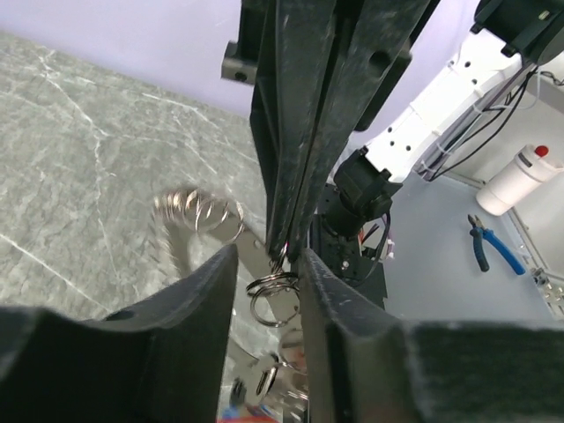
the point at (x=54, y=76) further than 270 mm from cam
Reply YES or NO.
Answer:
YES
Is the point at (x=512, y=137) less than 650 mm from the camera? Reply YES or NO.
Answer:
NO
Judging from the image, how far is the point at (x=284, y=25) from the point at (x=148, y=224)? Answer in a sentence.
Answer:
I get 405 mm.
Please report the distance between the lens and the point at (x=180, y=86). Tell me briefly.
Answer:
Roughly 724 mm.
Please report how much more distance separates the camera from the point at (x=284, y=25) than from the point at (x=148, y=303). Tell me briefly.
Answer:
By about 22 mm.
